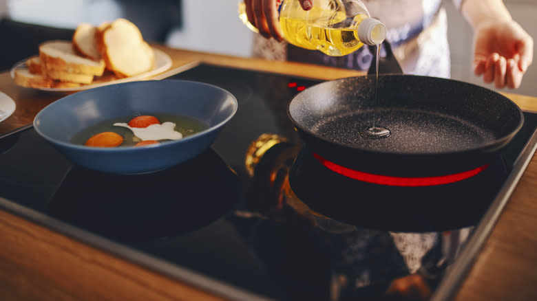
For the blue ceramic bowl seen at 134,105 and the white plate seen at 155,70, which is farther from the camera? -> The white plate.
Given the sliced bread seen at 67,59 and the black frying pan seen at 412,124, return the one farther from the camera. -> The sliced bread.
Pick the nearer of the surface at 467,157 and the surface at 314,119. -> The surface at 467,157.
What's the depth of the surface at 152,242 in this frame? -> Approximately 44.1 cm.
What is the true 3D distance from the black frying pan seen at 412,124 to the blue ceramic bowl seen at 134,105? -> Approximately 32.8 cm.
distance camera the surface at 331,210 -> Approximately 47.4 cm.
If you stretched a string from the sliced bread seen at 67,59 straight to the white plate seen at 155,70, how long would it be? -> Approximately 13.1 cm.
